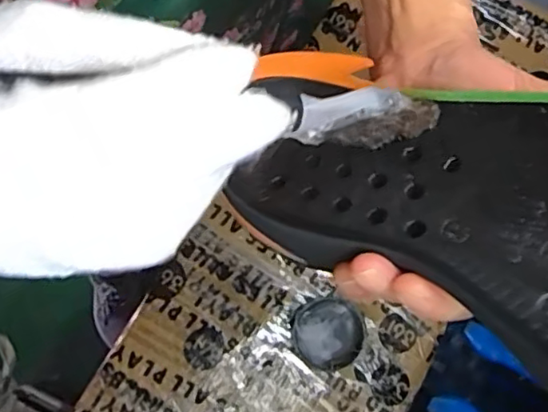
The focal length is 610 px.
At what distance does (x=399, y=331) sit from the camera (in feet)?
1.77

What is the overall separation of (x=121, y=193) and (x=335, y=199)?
87mm

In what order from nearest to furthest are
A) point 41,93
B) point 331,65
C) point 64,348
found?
1. point 41,93
2. point 331,65
3. point 64,348

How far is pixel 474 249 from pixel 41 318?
109.4 cm

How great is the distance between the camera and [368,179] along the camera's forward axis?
0.790 ft

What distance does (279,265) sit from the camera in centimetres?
54.2

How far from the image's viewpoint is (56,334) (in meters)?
1.17

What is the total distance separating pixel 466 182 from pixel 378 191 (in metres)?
0.03

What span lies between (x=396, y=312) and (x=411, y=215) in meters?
0.33

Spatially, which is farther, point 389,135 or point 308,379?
point 308,379

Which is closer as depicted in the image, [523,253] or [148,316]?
[523,253]

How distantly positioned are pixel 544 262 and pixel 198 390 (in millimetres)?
386

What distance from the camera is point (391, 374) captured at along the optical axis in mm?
529

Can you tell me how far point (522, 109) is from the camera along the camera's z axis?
0.708 feet

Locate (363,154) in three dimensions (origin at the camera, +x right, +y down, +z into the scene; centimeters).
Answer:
(3.7, -2.1, 24.7)

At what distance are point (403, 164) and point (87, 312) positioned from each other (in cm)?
109.8

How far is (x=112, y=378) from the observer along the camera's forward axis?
524 mm

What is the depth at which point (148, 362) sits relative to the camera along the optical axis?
52.7 cm

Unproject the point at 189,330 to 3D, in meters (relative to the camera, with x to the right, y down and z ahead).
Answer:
(-0.070, 0.104, 0.533)

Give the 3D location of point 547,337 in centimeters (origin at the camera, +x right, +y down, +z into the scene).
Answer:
(8.0, 3.8, 17.6)

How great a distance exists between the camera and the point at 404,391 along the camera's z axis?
0.53 m

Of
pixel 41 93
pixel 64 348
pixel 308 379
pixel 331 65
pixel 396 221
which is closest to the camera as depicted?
pixel 41 93

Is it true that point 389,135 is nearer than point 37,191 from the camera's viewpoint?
No
